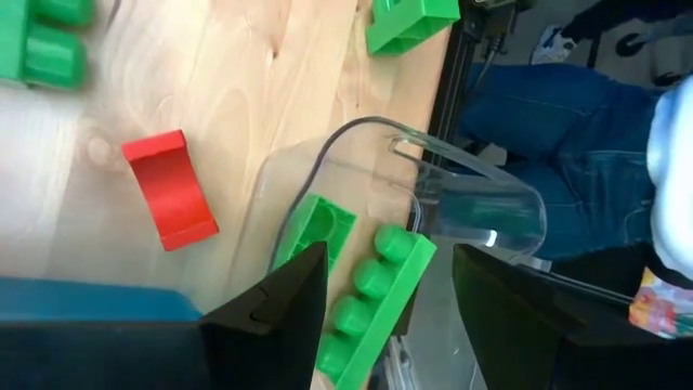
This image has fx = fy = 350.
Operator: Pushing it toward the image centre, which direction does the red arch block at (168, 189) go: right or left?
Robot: right
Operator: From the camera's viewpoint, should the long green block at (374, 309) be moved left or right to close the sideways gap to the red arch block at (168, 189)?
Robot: left
